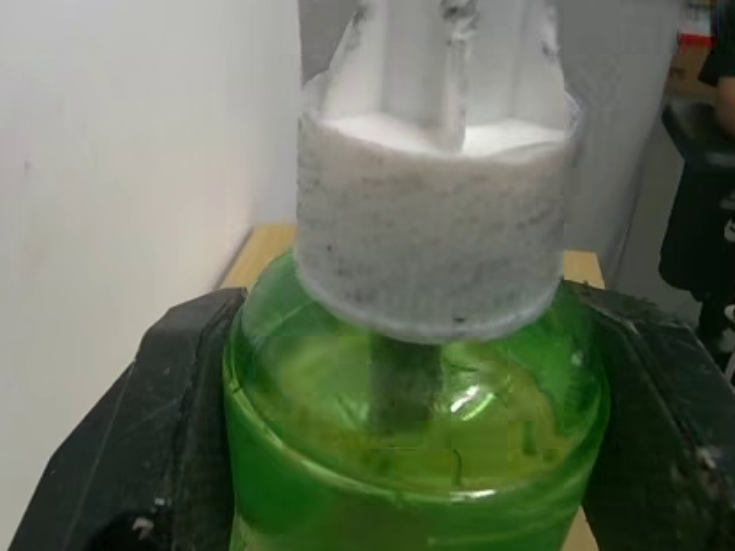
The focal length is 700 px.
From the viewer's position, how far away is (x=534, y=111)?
59mm

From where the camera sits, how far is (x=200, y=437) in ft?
0.22

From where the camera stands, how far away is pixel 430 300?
6.0 centimetres

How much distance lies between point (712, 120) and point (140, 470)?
1.02m

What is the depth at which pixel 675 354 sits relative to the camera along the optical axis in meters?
0.07

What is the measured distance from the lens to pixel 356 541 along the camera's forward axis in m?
0.07

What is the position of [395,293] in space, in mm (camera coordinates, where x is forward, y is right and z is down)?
(61, 2, 1)

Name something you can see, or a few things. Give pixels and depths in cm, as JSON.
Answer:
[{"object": "green liquid bottle", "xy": [418, 481], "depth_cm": 6.6}]

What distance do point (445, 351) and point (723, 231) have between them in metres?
0.99

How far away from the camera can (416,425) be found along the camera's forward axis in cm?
6.6

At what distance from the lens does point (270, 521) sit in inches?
2.88

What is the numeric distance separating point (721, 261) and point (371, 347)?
1.00 m

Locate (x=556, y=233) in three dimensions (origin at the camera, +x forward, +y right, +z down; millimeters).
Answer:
(63, 17, -4)

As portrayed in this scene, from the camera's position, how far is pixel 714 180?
91.7 cm
